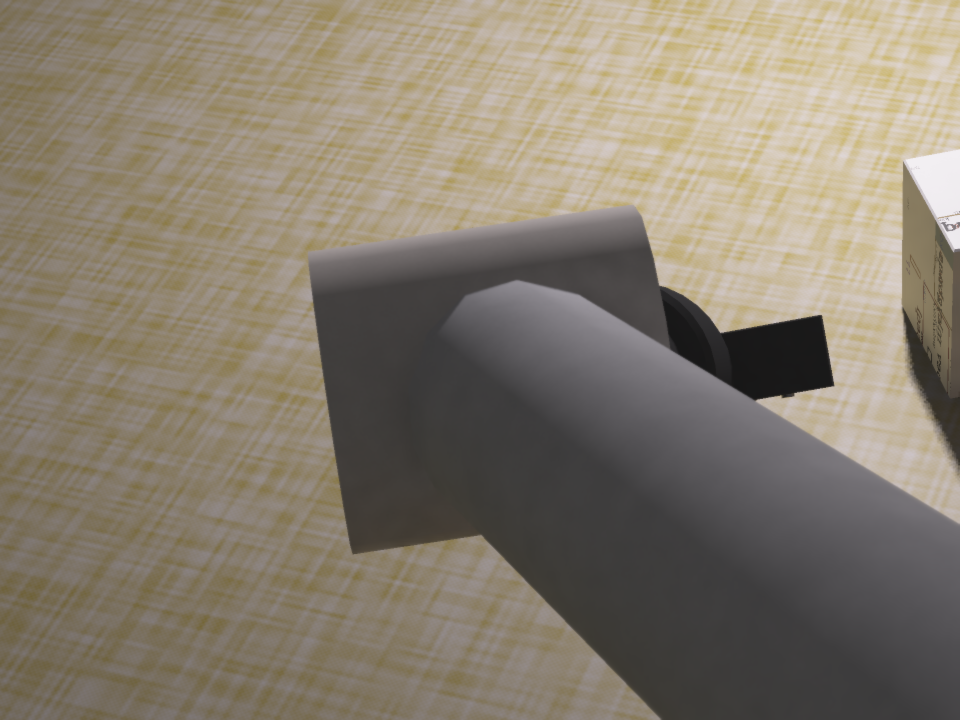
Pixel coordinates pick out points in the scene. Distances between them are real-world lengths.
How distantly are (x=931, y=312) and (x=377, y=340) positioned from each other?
470 mm

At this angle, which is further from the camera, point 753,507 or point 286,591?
point 286,591

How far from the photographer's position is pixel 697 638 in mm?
478

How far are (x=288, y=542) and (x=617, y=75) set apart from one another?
0.34 metres

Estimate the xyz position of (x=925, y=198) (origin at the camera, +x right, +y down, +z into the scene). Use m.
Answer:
(0.177, -0.064, 1.094)

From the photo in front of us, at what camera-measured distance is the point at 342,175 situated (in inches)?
50.12

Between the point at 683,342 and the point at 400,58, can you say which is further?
the point at 400,58

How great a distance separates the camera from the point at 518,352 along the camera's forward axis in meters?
0.64

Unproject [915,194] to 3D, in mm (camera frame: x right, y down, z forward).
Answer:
(175, -66, 1106)

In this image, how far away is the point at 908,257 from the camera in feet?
3.73

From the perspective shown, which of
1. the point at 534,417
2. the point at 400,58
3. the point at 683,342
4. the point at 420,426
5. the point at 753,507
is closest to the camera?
the point at 753,507

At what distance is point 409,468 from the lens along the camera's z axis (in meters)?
0.70

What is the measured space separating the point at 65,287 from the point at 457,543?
0.833ft

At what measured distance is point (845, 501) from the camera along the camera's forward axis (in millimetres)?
480

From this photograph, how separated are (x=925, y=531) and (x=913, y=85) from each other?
2.798 feet

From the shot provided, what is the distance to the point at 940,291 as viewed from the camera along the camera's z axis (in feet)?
3.60

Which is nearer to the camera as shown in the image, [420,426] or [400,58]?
[420,426]

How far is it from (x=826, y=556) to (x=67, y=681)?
62.2cm

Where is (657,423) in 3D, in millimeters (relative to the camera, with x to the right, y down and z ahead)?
(35, 13, 552)

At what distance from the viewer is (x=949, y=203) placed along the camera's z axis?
1.09 metres

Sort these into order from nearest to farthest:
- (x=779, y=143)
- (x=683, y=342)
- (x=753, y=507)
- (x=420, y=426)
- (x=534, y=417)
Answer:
(x=753, y=507)
(x=534, y=417)
(x=420, y=426)
(x=683, y=342)
(x=779, y=143)

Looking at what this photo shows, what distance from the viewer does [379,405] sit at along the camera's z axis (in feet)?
2.27

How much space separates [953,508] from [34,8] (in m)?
0.59
